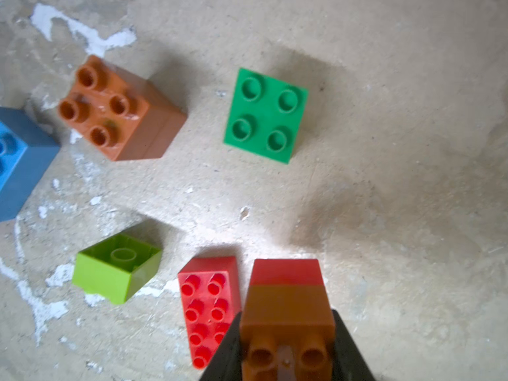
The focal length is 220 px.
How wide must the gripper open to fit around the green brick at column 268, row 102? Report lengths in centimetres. About 3.1 centimetres
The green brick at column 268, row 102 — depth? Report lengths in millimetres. About 98 millimetres
